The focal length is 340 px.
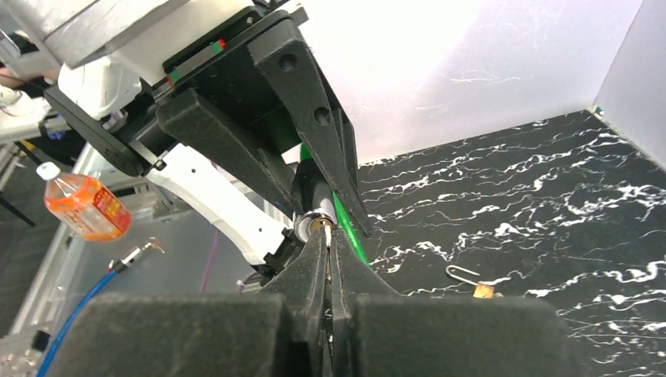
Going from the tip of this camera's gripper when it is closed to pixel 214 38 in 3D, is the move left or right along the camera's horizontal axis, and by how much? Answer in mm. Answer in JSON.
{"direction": "left", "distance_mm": 50}

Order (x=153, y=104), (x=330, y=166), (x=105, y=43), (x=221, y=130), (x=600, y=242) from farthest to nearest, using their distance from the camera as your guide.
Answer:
(x=600, y=242) → (x=153, y=104) → (x=330, y=166) → (x=221, y=130) → (x=105, y=43)

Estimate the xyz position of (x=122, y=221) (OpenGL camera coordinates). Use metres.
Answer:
(-0.465, -0.064, -0.744)

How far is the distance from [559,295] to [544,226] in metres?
0.14

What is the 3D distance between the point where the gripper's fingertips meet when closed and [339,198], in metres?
0.04

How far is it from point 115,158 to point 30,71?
0.46 m

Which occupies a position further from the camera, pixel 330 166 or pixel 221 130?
pixel 330 166

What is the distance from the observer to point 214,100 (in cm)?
16.1

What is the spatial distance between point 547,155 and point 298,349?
82.8cm

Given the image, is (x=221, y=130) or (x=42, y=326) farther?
(x=42, y=326)

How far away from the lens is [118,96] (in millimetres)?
353

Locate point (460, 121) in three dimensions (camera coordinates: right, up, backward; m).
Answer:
(0.298, 0.166, -0.797)

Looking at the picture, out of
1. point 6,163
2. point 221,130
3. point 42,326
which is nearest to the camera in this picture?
point 221,130

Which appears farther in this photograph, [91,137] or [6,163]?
[6,163]

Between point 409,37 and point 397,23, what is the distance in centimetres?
3.7

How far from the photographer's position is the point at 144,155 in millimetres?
398

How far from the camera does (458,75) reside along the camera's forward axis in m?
0.71

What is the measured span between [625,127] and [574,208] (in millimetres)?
277

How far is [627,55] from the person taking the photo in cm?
70.5

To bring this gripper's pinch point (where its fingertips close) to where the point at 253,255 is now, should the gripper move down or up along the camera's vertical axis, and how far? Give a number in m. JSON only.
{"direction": "down", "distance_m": 0.071}

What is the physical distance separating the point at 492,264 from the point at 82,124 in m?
0.62

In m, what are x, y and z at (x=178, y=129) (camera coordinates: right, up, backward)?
(-0.068, 0.028, -0.149)

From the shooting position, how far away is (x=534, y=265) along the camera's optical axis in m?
0.57

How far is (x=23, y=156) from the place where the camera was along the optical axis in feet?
7.61

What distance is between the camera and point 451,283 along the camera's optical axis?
573 millimetres

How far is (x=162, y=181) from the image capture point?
0.42 m

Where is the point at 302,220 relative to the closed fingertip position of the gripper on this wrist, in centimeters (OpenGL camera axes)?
(-1.3, 0.6, -1.2)
